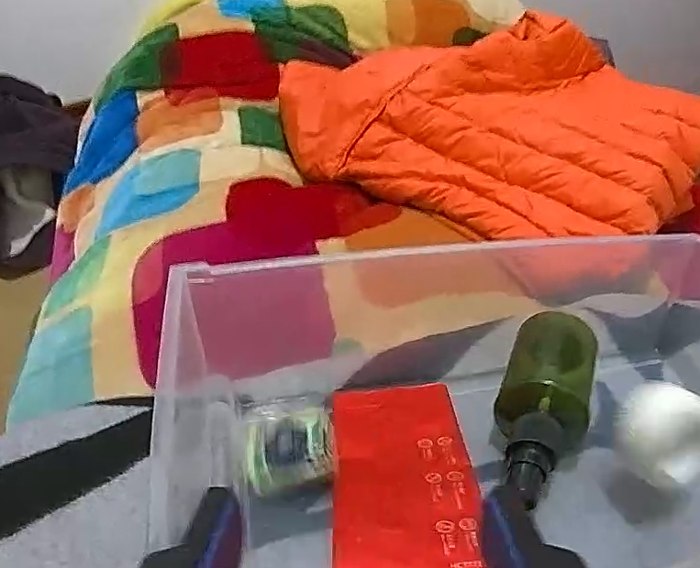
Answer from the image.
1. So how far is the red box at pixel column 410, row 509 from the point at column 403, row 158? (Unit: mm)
approximately 410 mm
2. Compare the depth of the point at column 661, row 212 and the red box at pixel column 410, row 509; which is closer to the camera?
the red box at pixel column 410, row 509
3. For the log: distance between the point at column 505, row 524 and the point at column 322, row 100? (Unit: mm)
approximately 593 mm
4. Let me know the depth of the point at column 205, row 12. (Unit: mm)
approximately 767 mm
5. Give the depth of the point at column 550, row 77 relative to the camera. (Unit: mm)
approximately 630 mm
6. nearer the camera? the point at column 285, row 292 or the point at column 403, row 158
the point at column 285, row 292
